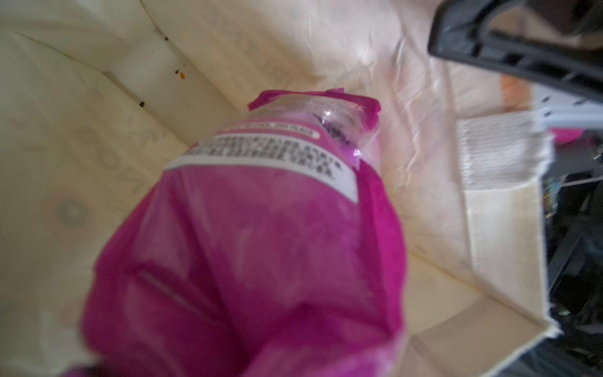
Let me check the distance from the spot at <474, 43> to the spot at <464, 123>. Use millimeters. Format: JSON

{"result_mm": 54}

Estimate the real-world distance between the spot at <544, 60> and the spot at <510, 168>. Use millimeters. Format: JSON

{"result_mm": 55}

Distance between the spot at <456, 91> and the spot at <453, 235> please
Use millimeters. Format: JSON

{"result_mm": 87}

